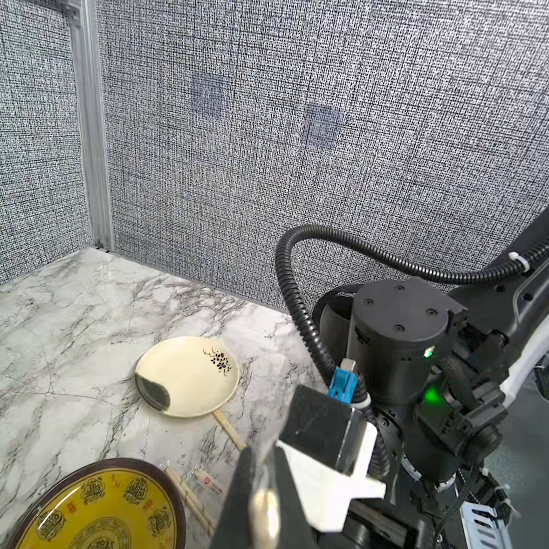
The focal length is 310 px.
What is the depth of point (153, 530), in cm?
29.8
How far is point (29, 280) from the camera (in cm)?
58.9
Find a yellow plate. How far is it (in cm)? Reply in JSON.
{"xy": [69, 531], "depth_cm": 6.8}
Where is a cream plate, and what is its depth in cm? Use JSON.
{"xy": [187, 369], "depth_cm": 47.1}
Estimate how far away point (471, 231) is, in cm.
55.1
